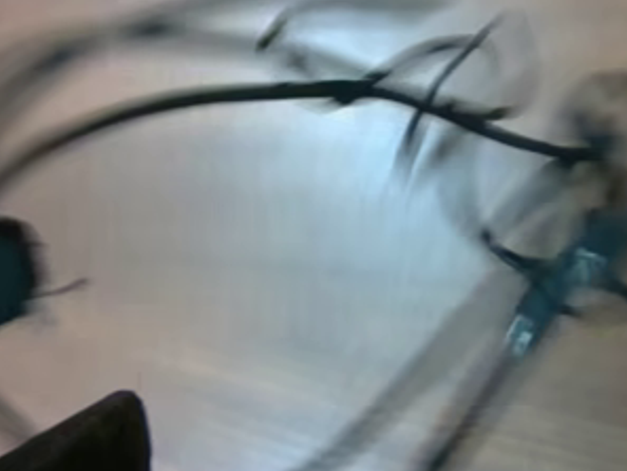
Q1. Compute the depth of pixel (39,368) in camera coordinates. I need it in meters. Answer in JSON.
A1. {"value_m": 0.521}

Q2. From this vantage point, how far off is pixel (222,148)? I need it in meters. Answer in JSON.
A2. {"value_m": 0.422}

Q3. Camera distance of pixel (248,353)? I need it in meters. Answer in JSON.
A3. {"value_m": 0.411}

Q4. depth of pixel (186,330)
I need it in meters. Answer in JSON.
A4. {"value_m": 0.439}

